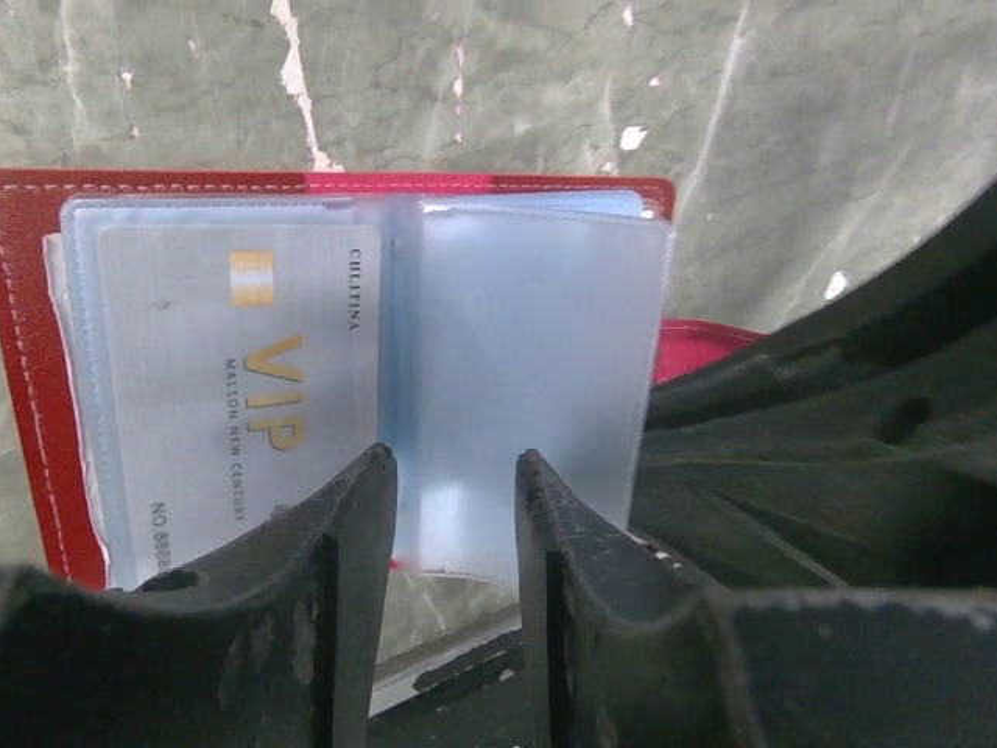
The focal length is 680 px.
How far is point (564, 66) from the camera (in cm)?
16.2
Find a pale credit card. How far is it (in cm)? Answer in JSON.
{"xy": [239, 315], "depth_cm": 13.7}
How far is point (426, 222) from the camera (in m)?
0.144
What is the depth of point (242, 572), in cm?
7.8
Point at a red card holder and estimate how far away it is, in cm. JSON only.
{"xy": [19, 195], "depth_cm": 12.1}
